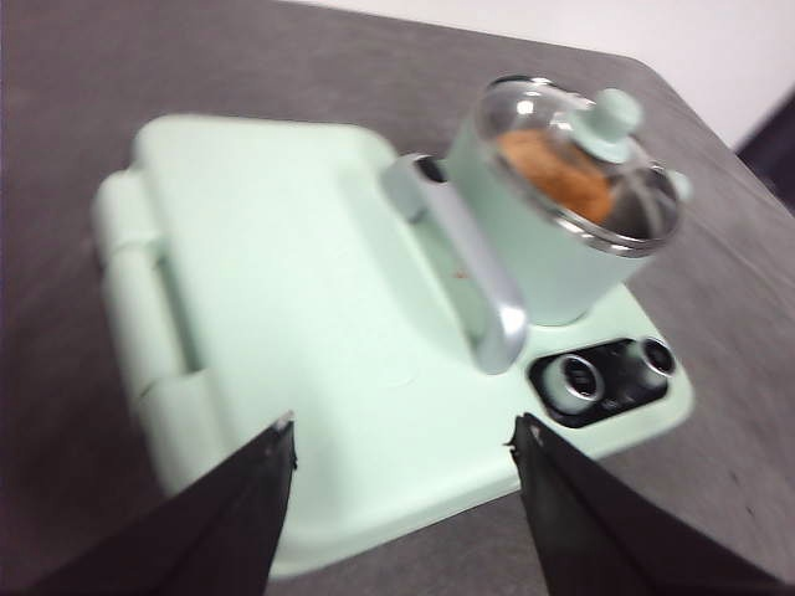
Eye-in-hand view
Fingertips to the flat lidded griddle located at 287,261, what's the distance? Reply in plain English.
Close to 19.3 centimeters.
Euclidean distance, fingertips → the small steamer located at 547,255? Reply in plain English.
approx 24.1 centimeters
